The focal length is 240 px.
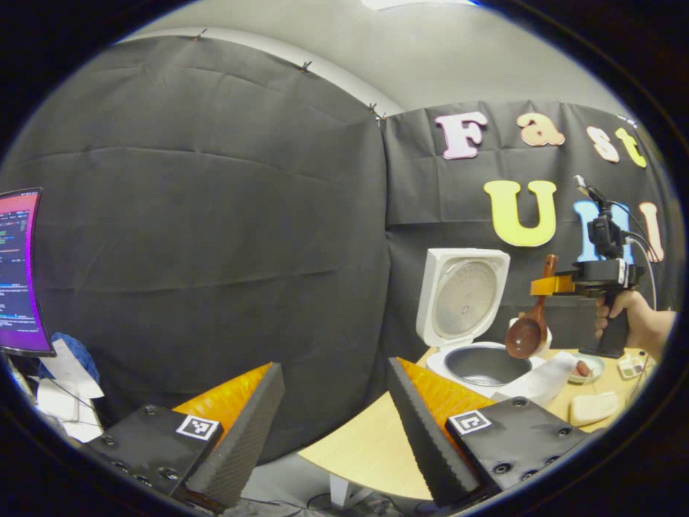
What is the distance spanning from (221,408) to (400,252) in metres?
1.210

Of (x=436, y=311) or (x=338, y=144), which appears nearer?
(x=436, y=311)

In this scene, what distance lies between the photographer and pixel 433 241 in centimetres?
111.9

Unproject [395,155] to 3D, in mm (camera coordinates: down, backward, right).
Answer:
(-723, -1315, 325)

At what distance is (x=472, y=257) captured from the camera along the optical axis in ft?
1.661

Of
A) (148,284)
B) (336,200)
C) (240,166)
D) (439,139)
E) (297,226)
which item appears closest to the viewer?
(148,284)

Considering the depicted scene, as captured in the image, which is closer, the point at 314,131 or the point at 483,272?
the point at 483,272

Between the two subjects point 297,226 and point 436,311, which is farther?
point 297,226

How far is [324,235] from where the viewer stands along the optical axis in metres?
0.934

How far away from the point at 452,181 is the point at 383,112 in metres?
0.927

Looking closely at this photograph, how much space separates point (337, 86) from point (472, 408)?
62.47 inches

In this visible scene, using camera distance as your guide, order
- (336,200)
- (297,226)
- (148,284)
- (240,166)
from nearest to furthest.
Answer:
(148,284) < (240,166) < (297,226) < (336,200)

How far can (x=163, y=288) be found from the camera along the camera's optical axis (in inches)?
19.36

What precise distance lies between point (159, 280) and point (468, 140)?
1.525 meters

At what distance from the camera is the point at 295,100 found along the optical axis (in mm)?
819

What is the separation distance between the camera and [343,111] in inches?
42.01

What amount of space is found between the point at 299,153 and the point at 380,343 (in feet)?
3.758

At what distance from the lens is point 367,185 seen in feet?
3.833

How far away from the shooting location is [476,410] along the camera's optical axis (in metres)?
0.071

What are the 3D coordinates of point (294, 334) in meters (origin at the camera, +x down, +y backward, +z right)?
(0.317, -0.814, -0.182)

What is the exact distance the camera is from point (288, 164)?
803 mm

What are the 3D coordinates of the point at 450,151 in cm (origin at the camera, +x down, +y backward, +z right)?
(-66.6, -108.8, 59.7)

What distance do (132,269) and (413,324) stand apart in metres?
1.208
